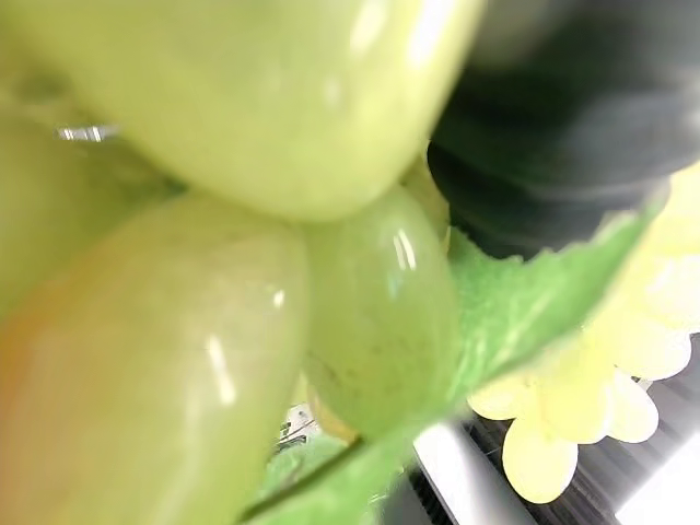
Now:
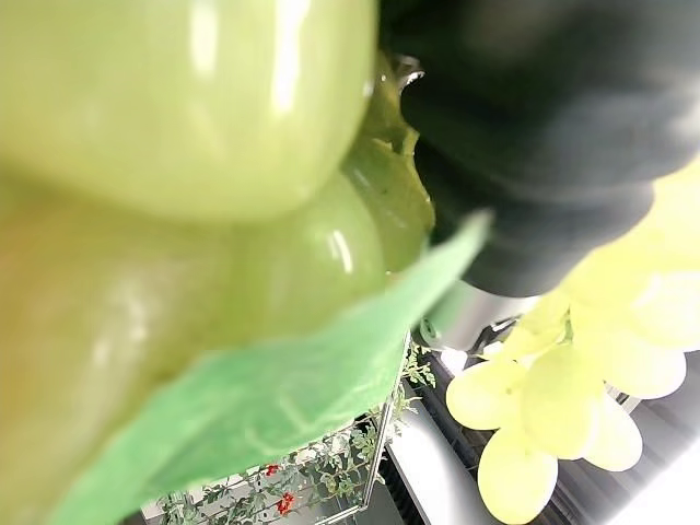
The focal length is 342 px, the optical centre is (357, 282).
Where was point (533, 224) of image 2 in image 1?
moved
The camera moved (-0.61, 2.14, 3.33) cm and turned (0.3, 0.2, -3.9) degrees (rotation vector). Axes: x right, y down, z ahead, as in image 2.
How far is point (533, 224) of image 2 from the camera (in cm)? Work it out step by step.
Match in image 1: it moved, so can't triangulate
Depth by eye ≈ 6.5 cm
